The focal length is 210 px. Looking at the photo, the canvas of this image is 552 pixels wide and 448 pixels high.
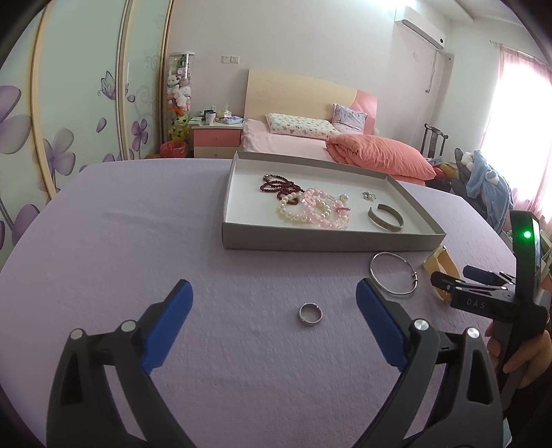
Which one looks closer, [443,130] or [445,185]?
[445,185]

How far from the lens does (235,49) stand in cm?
151.0

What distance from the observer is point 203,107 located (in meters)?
1.835

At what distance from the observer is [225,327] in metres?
0.153

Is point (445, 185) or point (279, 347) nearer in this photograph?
point (279, 347)

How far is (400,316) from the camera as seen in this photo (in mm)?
72

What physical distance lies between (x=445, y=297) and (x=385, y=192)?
0.882ft

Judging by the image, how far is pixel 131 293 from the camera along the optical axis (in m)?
0.156

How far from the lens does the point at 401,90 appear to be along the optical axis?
6.381 ft

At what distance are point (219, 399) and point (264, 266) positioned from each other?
0.133 meters

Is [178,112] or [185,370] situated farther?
[178,112]

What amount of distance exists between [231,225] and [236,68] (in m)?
2.146

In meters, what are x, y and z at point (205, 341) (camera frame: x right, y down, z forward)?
(-0.054, 0.090, 0.140)

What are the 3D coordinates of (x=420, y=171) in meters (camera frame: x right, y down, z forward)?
(0.983, -0.361, 1.160)

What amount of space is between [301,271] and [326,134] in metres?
1.795

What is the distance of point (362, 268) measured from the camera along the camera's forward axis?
225mm

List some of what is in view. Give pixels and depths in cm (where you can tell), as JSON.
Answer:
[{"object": "thin silver bangle", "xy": [393, 277]}, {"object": "nightstand", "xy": [216, 138], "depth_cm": 175.8}, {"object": "silver ring", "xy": [309, 314]}, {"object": "grey shallow box", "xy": [331, 240], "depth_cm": 22.4}]

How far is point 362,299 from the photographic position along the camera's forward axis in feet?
0.322
